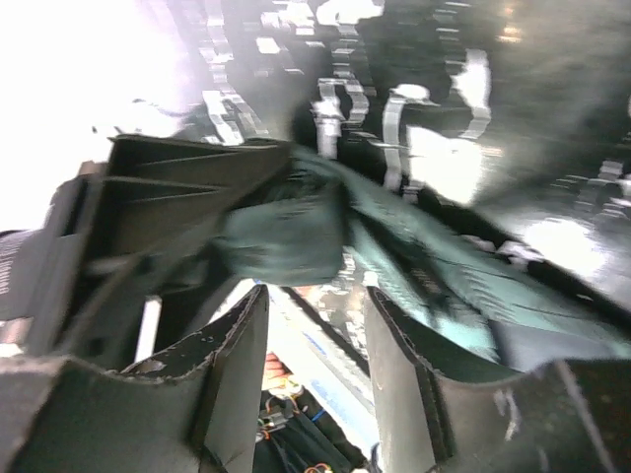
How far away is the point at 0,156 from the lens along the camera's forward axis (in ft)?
2.28

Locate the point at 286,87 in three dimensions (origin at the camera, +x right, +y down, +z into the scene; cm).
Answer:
(-1.4, -6.4, 16.0)

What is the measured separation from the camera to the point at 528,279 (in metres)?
0.12

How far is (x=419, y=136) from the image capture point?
120mm

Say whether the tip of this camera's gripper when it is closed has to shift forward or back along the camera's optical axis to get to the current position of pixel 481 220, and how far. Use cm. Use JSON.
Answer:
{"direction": "back", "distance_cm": 2.8}

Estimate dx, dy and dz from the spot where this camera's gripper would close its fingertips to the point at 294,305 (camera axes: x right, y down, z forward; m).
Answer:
(-0.026, 0.052, 0.272)

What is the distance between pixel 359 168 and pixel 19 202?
87.1 centimetres

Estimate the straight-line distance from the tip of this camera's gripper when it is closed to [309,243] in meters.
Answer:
0.03

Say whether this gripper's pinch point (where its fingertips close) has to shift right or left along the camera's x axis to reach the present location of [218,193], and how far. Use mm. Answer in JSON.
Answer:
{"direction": "left", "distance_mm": 42}

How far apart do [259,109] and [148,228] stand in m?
0.08

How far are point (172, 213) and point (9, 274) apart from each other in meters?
0.07

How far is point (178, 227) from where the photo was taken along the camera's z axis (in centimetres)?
16.0

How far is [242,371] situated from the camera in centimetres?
9.8

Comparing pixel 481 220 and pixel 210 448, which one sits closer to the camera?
pixel 210 448

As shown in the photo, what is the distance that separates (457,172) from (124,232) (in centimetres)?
13.2

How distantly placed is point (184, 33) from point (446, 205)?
0.547 ft

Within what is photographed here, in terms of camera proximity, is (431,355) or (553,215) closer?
(431,355)

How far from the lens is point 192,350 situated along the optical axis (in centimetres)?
8.3

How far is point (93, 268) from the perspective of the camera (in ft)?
0.47

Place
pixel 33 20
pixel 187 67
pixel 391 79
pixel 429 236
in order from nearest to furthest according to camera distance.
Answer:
1. pixel 391 79
2. pixel 429 236
3. pixel 187 67
4. pixel 33 20

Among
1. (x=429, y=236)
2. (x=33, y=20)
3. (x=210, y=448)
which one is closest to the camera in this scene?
(x=210, y=448)

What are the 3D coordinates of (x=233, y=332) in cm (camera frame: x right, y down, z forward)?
(-2.1, 2.3, 9.6)

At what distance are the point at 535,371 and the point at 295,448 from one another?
45.89 inches

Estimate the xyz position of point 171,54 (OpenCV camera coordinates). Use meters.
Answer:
(-0.092, -0.115, 0.237)

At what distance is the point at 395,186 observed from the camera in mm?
145

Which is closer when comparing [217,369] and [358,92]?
[217,369]

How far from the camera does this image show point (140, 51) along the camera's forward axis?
0.28m
